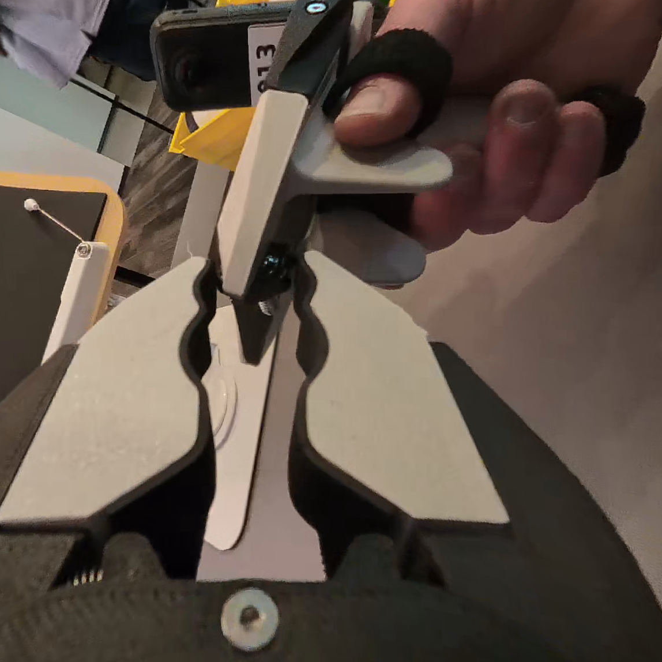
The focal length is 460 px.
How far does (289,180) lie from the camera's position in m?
0.126

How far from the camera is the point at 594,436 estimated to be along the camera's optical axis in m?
0.223

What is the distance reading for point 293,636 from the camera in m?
0.050

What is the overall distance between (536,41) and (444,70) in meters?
0.058

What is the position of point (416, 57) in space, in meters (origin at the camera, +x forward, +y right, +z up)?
(0.135, 0.023, 0.080)

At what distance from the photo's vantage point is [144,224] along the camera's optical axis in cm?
356.1

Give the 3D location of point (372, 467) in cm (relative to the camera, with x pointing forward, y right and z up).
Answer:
(7.3, 0.5, -2.0)

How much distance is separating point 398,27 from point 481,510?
0.148 m

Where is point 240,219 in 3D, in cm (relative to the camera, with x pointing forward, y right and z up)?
(11.5, -2.4, 2.9)

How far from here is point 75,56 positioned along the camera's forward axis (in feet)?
4.098

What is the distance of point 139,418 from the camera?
0.073 meters

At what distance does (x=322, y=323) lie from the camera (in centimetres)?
9.9

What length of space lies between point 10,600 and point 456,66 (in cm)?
19.0

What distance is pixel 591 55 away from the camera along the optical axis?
178 mm

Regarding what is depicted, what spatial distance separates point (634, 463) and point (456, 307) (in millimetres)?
112

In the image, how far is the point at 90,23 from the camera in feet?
3.927
